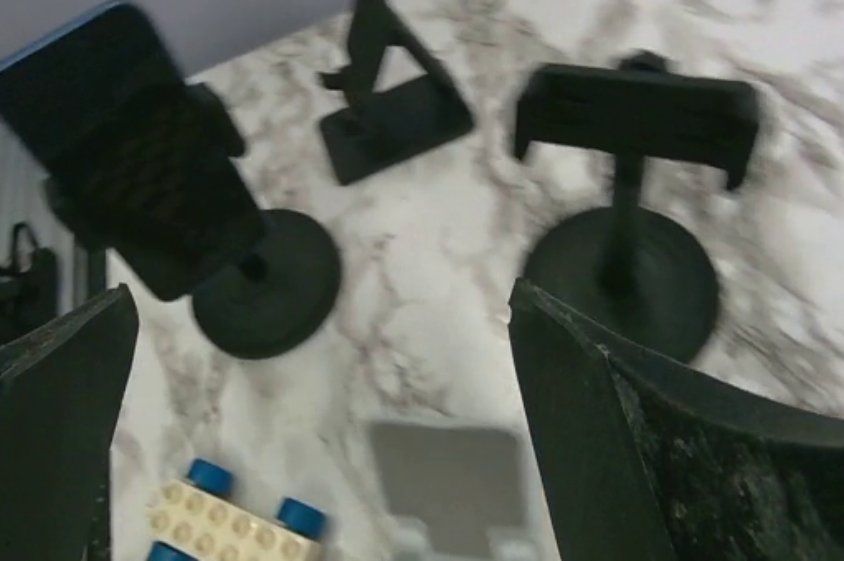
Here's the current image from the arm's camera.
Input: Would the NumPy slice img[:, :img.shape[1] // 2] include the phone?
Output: yes
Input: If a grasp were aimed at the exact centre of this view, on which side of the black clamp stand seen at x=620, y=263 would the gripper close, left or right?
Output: left
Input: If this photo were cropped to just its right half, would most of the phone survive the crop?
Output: no
